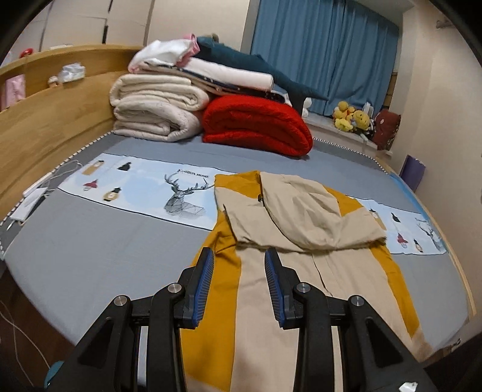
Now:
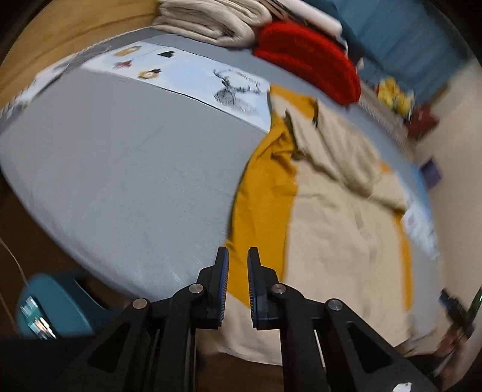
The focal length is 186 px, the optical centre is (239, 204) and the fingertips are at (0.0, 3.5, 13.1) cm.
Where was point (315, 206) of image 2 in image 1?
[262, 290]
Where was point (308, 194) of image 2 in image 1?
[252, 281]
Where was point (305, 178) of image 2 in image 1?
[250, 265]
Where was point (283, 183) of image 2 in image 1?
[226, 279]
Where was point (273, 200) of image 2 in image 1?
[218, 297]
